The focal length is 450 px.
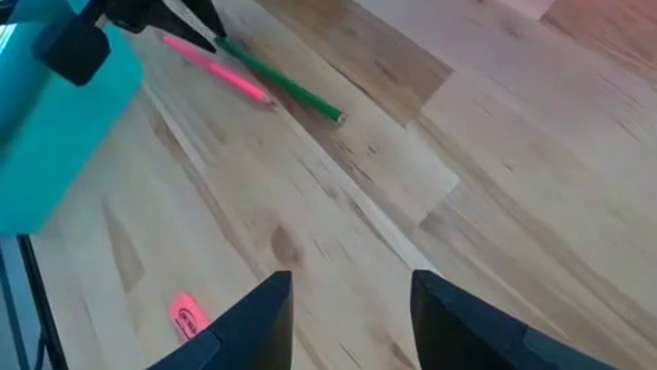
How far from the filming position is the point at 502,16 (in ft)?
0.862

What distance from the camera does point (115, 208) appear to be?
1.379 feet

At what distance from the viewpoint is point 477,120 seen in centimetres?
25.4

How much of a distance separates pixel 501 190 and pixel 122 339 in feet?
1.049

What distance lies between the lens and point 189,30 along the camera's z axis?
0.351 meters

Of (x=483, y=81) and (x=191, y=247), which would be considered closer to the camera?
(x=483, y=81)

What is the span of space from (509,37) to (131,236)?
1.093 feet

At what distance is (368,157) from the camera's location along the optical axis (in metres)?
0.285

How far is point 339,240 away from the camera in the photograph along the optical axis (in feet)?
0.918

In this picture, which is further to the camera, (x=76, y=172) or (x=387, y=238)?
(x=76, y=172)

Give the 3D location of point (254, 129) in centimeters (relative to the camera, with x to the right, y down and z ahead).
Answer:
(-5.7, -4.2, 34.7)

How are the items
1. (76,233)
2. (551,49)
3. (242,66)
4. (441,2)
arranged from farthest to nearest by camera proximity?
1. (76,233)
2. (242,66)
3. (441,2)
4. (551,49)

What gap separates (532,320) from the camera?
212 mm

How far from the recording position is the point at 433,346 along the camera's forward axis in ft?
0.294

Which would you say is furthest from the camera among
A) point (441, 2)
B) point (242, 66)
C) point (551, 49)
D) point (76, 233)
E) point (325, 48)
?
point (76, 233)

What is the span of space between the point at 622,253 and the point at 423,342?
153mm

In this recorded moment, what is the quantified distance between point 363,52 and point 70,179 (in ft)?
1.148

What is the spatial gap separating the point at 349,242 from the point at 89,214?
0.301 metres

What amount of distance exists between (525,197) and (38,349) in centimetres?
46.4

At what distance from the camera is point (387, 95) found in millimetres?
290

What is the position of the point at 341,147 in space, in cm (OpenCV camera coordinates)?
(0.8, -2.4, 29.8)

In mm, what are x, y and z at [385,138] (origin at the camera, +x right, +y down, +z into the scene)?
(35, -28, 282)

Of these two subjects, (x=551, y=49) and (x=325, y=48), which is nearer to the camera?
(x=551, y=49)
